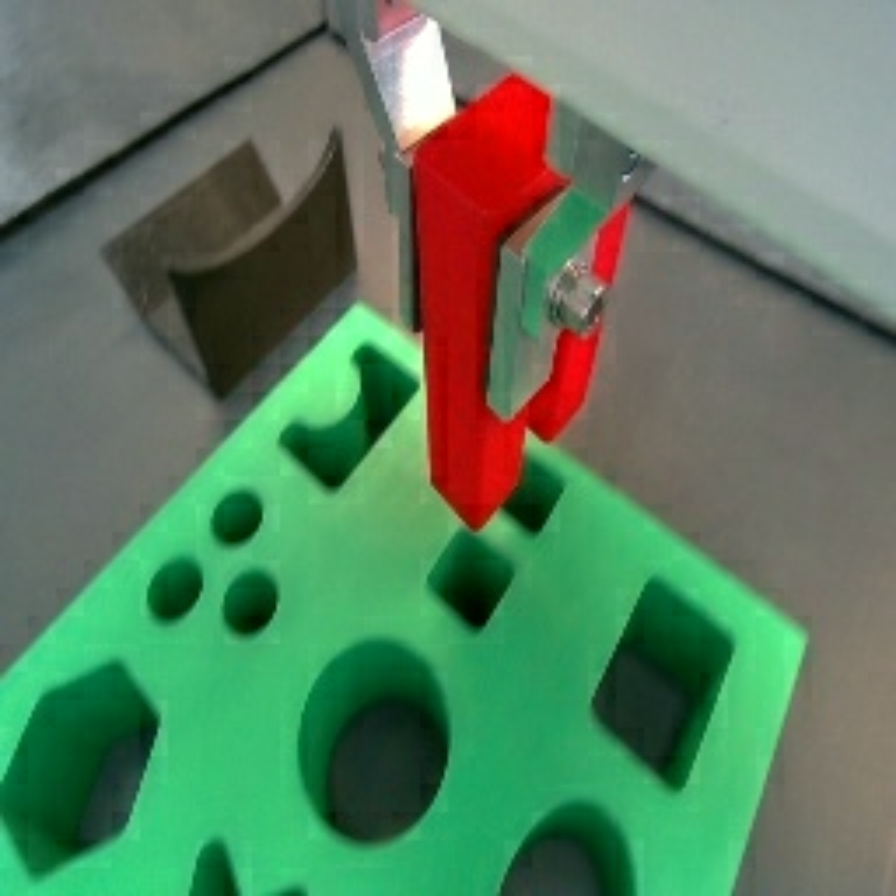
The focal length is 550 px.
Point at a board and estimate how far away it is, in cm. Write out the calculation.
Position in the image: (211, 705)
Edge pixels: (75, 600), (757, 600)
Size in pixels = 757 − 75 = 682 px
True size ≈ 26.5 cm
Depth = focal length × true size ÷ size in pixels = 550 × 26.5 ÷ 682 = 21.4 cm
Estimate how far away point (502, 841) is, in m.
0.173
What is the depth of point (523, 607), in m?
0.209
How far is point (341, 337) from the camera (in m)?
0.278
